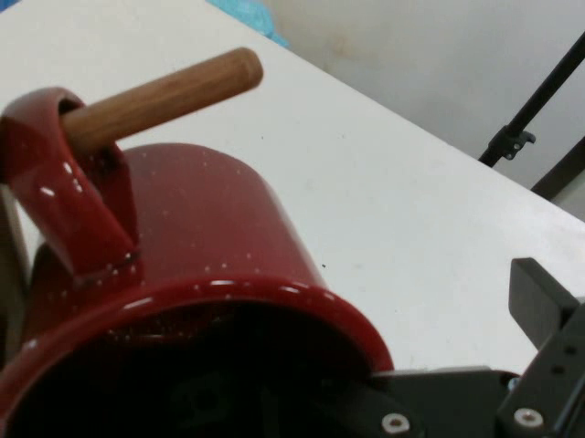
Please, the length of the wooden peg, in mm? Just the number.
45

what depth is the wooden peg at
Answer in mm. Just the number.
121

